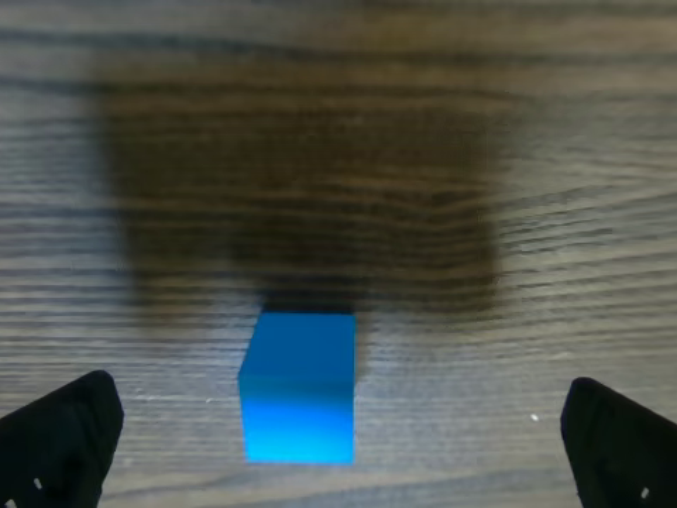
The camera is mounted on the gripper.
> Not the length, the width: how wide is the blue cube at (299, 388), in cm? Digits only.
2.5
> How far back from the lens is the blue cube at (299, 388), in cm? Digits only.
10.0
